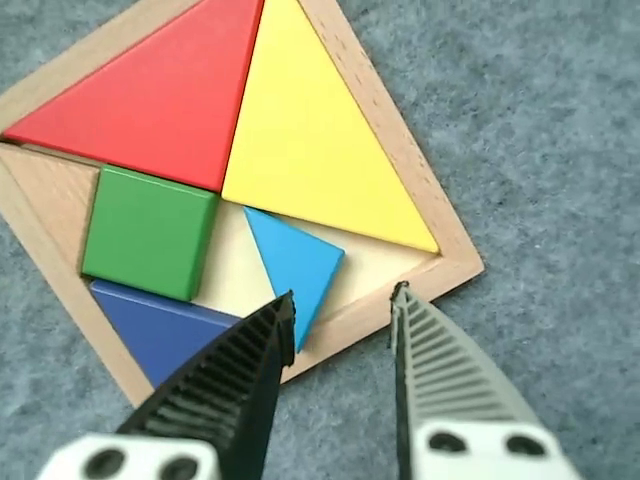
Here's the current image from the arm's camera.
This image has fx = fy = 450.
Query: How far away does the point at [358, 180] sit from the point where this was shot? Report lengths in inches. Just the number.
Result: 5.3
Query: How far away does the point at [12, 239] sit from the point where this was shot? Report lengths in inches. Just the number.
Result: 5.9
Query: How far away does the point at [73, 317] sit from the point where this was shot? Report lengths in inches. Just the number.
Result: 5.7
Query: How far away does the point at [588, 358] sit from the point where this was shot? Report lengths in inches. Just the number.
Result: 5.8
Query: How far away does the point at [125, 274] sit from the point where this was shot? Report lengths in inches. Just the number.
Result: 5.5
